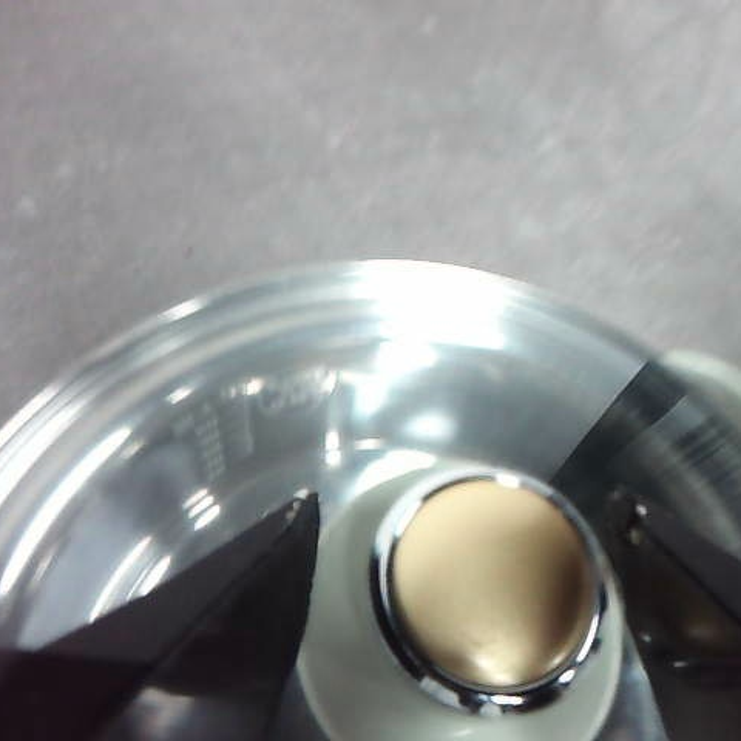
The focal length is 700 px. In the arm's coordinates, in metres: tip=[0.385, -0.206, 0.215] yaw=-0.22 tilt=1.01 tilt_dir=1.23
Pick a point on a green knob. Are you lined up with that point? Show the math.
Green knob: pixel (491, 581)
Going straight down, the gripper lands at: (459, 526)
Offset right in the image ≈ 0.006 m
Offset up in the image ≈ -0.010 m
Image right, in the arm's axes = (cos(yaw), sin(yaw)) = (cos(-0.22), sin(-0.22)) = (0.976, -0.218)
Image up, in the arm's axes = (-sin(yaw), cos(yaw)) = (0.218, 0.976)
Move = offset right · image right + offset up · image up = 0.006 · (0.976, -0.218) + (-0.010) · (0.218, 0.976) = (0.004, -0.011) m
New position = tip + move = (0.385, -0.206) + (0.004, -0.011) = (0.389, -0.217) m
Distance to move = √(0.004² + (-0.011)²) = 0.012 m
Lined up (within 0.02 m)? 0.012 < 0.02, so yes
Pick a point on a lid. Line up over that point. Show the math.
Lid: pixel (267, 403)
Going straight down, the gripper lands at: (459, 526)
Offset right in the image ≈ -0.050 m
Offset up in the image ≈ 0.067 m
Image right, in the arm's axes = (cos(yaw), sin(yaw)) = (cos(-0.22), sin(-0.22)) = (0.976, -0.218)
Image up, in the arm's axes = (-sin(yaw), cos(yaw)) = (0.218, 0.976)
Move = offset right · image right + offset up · image up = -0.050 · (0.976, -0.218) + 0.067 · (0.218, 0.976) = (-0.034, 0.076) m
New position = tip + move = (0.385, -0.206) + (-0.034, 0.076) = (0.351, -0.130) m
Distance to move = √((-0.034)² + 0.076²) = 0.083 m
Lined up before the move (within 0.02 m)? 0.083 ≥ 0.02, so no
